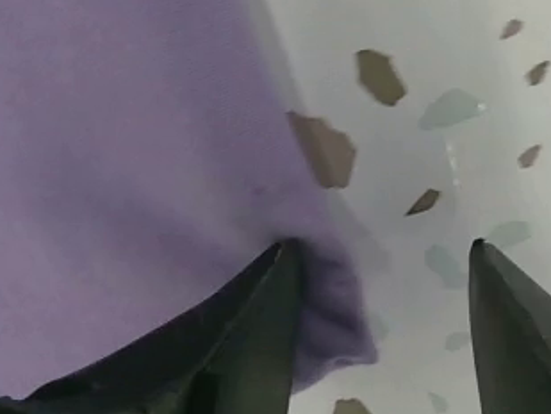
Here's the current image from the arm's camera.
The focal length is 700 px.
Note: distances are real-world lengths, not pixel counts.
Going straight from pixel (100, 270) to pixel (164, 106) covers 43 mm.
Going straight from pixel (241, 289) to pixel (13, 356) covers 88 mm.
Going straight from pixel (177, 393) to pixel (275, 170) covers 88 mm.
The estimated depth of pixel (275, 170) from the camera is 159 mm.
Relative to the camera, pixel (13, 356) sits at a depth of 180 mm.
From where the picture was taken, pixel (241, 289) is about 116 mm away.
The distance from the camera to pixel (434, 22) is 144 mm.
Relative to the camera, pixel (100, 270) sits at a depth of 170 mm.
